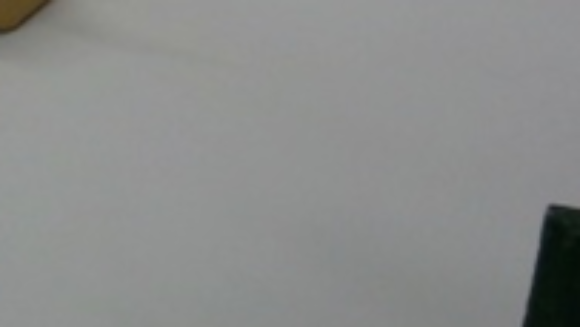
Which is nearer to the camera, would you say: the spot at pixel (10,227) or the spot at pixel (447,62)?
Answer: the spot at pixel (10,227)
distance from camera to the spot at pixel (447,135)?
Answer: roughly 11.6 in
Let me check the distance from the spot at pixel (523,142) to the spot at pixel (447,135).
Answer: roughly 1.2 in
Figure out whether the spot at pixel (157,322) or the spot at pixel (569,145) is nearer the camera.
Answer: the spot at pixel (157,322)
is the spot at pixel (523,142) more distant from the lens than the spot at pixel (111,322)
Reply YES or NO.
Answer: YES
